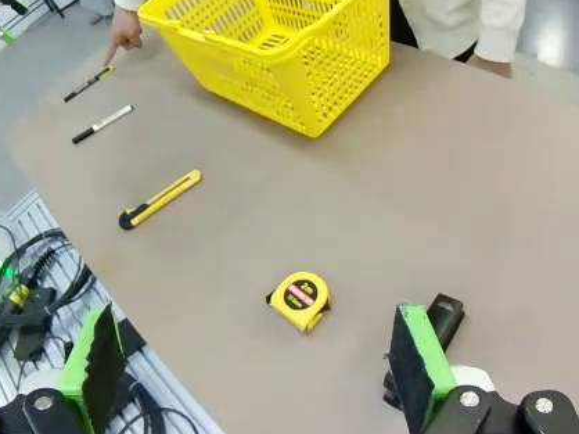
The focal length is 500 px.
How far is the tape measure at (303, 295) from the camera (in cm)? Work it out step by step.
Actual size ≈ 5.8 cm
Edge pixels: (285, 318), (319, 277)
Size in pixels = √((319 - 285)² + (318 - 277)²) = 53 px
Depth = focal length × actual size / size in pixels = 500 × 5.8 / 53 = 54.7 cm
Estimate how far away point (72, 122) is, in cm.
99.4
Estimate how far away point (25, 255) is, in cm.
97.9
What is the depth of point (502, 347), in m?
0.43
